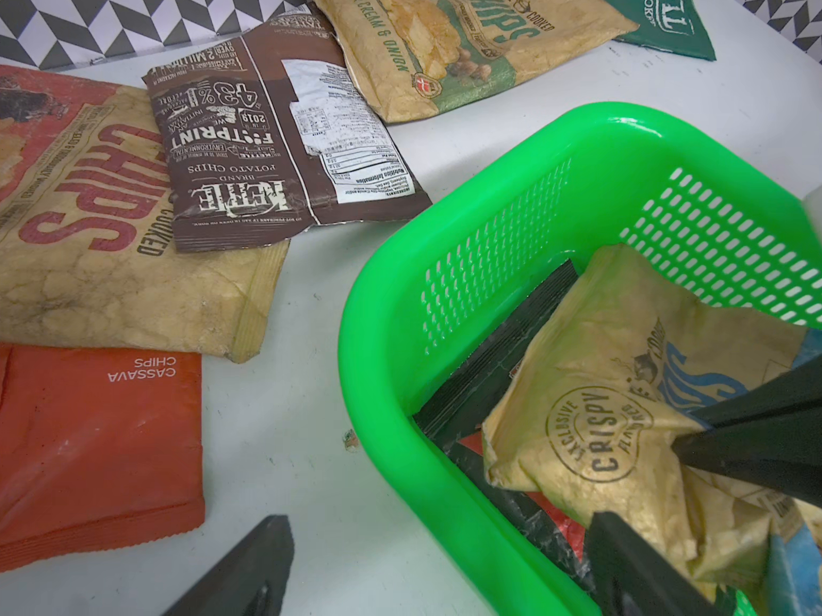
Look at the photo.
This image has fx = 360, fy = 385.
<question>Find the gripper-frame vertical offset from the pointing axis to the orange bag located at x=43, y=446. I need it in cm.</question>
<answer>Down by 3.9 centimetres</answer>
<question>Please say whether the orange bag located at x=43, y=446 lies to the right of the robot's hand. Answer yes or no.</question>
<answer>No</answer>
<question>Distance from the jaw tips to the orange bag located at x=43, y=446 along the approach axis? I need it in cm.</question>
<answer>6.2 centimetres</answer>
